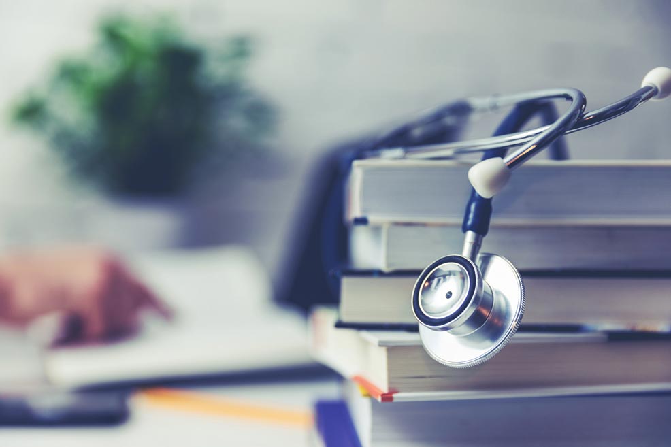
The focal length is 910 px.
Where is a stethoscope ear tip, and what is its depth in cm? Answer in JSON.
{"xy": [489, 177], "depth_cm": 32.1}
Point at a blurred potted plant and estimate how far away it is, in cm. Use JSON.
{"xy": [148, 109], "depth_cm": 78.0}
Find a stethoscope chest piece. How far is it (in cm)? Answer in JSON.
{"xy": [468, 307], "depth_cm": 31.4}
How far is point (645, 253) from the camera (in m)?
0.369
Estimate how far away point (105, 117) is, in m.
0.779
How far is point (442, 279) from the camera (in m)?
0.327
